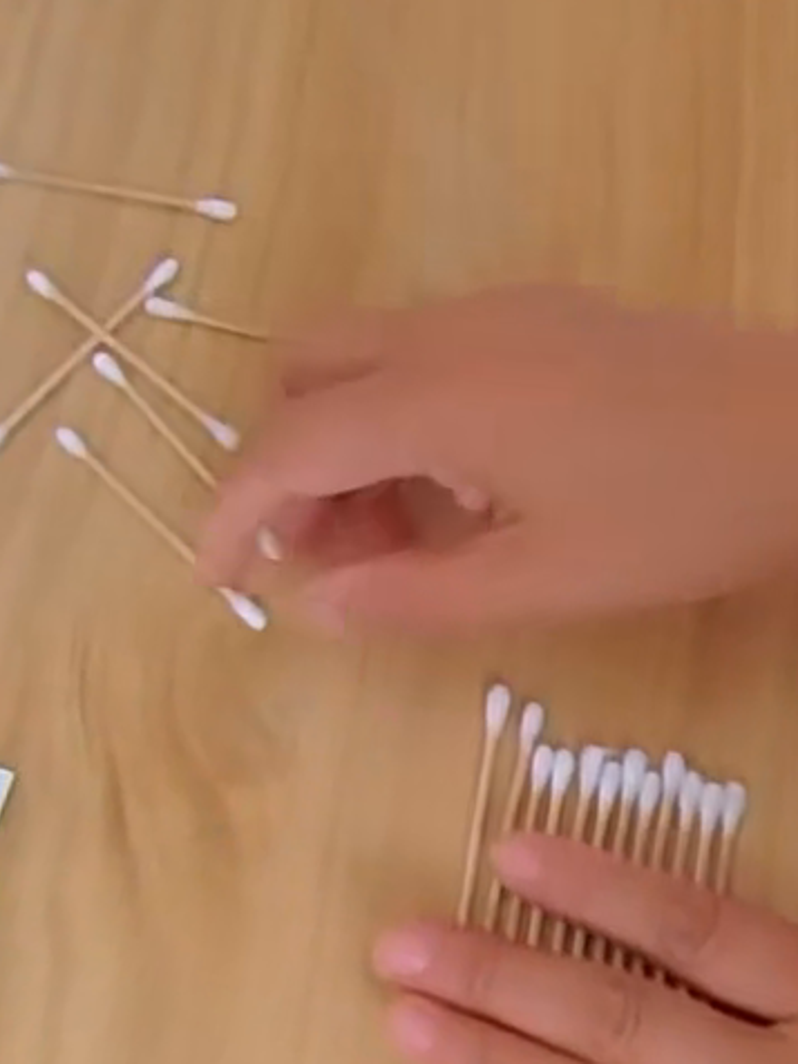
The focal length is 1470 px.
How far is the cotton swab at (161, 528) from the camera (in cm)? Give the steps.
Endpoints: (55, 428), (265, 628)
True span ≈ 7.0 cm
Apparent span = √((265 − 55)² + (628 − 428)²) = 290 px
Distance from the camera = focal length × true span / apparent span = 1470 × 7.0 / 290 = 35.5 cm
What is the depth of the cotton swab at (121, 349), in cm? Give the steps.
Endpoints: (28, 269), (237, 442)
True span ≈ 6.8 cm
Apparent span = √((237 − 28)² + (442 − 269)²) = 271 px
Distance from the camera = focal length × true span / apparent span = 1470 × 6.8 / 271 = 36.9 cm
